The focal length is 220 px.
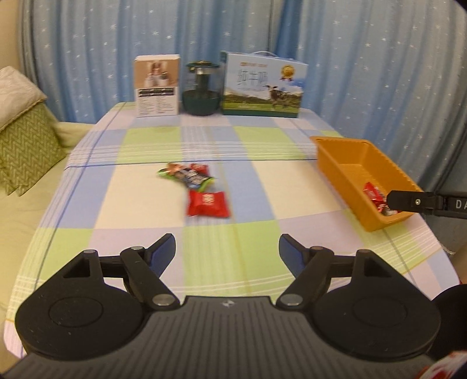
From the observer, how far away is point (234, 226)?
332 mm

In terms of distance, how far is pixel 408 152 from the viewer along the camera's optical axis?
2.930 ft

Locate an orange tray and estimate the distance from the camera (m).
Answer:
(344,152), 0.499 m

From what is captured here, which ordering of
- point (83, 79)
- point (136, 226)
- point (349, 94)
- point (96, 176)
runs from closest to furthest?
1. point (136, 226)
2. point (96, 176)
3. point (349, 94)
4. point (83, 79)

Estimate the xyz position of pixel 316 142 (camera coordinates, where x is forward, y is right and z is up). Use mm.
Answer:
(450, 194, 93)

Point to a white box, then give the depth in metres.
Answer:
[157, 85], 0.573 metres

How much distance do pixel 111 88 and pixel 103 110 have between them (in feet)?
0.552

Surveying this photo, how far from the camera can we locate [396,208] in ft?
0.563

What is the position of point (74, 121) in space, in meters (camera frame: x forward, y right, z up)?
(1.050, -0.941, 0.388)

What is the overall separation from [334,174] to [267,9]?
0.663 m

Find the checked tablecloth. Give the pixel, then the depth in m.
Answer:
(263, 186), 0.412 m

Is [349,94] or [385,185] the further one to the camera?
[349,94]

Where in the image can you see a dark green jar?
(200,88)

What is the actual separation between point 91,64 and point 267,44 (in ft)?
2.989

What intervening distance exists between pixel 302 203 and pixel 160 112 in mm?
493

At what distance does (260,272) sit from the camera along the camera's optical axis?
0.271 metres

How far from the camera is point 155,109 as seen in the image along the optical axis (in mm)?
618

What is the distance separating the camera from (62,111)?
1027mm

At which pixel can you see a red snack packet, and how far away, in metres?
[208,203], 0.330 metres

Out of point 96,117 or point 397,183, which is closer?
point 397,183

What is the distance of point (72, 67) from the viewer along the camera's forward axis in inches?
33.29

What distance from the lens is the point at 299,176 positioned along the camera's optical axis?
45.3 centimetres
